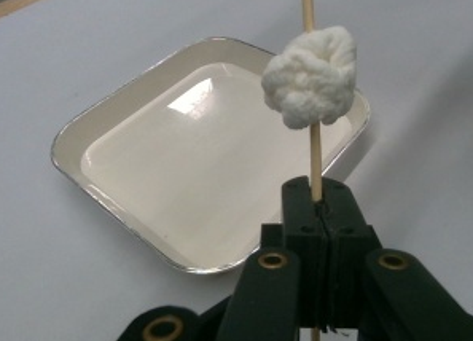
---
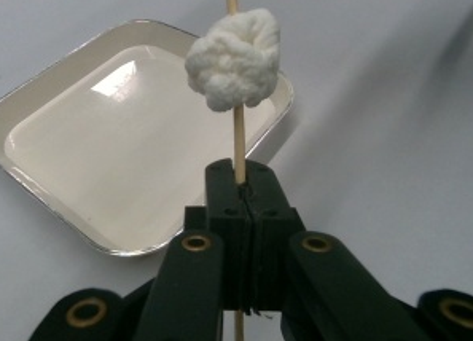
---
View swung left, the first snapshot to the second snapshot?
no
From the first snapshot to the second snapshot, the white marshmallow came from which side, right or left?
right
